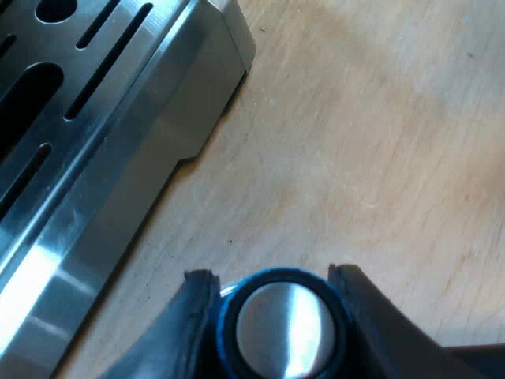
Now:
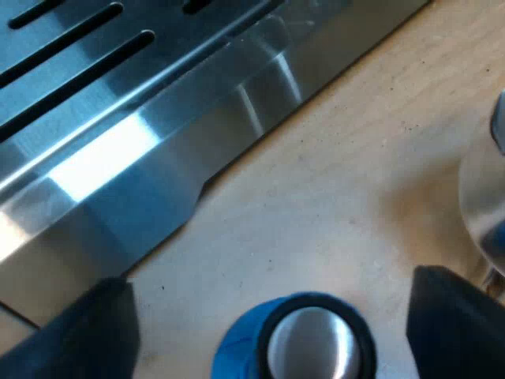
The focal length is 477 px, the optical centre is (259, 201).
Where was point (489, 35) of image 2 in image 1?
[225, 202]
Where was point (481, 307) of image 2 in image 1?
on the gripper
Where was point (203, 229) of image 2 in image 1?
out of view
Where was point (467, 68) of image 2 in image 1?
[213, 246]
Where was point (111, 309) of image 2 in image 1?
on the gripper
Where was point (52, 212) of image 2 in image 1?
out of view
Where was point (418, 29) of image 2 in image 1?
[161, 221]
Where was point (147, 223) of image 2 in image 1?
out of view
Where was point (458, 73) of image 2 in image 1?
[206, 254]
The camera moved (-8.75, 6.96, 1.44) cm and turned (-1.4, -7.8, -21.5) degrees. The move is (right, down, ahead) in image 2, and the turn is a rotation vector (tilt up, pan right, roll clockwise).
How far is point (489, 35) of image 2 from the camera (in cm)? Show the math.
Same point in image 1: (225, 202)
Lens distortion: small
Corrected for the turn = (225, 202) rotated by (1.4, 7.8, 21.5) degrees = (293, 190)
Shift in x = 293 - 489 = -196 px
Pixels from centre = 293 - 259 = 34 px
Depth = (focal length * move right - pixels from centre * move ahead) / shift = (477 * (-8.75) - 34 * 1.44) / (-196) = (-4173.75 - 48.96) / (-196) = -4222.71 / (-196) = 21.5 cm
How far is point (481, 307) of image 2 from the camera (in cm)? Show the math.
Same point in image 1: it moves with the camera, so can't triangulate
Depth by eye: about 9.2 cm
